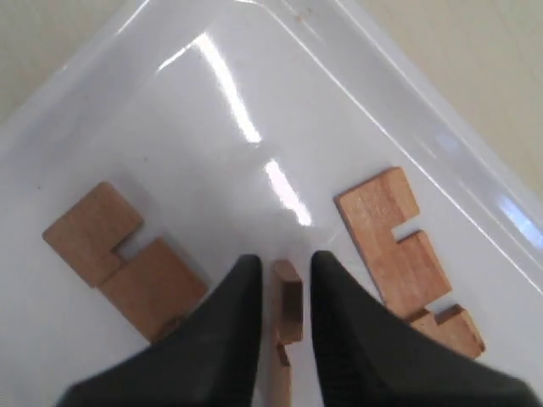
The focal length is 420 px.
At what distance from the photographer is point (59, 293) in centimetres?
14.0

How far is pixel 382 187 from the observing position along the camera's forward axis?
148mm

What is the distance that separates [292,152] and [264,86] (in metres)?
0.03

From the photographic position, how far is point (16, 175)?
0.14 m

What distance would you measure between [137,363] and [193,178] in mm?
85

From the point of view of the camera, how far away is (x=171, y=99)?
14.1 cm

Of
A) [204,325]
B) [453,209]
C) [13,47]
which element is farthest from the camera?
[453,209]

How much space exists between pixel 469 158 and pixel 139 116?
11.7 centimetres

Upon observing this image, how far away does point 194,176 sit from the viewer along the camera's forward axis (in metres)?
0.14

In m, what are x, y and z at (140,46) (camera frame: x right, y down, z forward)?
(-0.043, -0.046, 0.138)

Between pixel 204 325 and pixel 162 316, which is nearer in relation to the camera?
pixel 204 325

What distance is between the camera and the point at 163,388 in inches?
2.16

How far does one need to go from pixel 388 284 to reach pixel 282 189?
2.04 inches

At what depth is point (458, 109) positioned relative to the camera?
15.4cm

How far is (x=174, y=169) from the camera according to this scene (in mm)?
142

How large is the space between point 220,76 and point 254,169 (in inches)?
1.32

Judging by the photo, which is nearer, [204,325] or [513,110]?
[204,325]

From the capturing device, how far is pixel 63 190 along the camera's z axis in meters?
0.14

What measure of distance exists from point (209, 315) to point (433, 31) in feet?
0.42

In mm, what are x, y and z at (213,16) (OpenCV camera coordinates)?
(-19, -57, 141)

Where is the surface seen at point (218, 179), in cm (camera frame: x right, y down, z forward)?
(-1.8, -0.2, 14.5)

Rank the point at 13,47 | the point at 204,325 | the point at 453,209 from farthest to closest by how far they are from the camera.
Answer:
the point at 453,209 → the point at 13,47 → the point at 204,325

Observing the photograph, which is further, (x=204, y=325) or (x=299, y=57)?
(x=299, y=57)
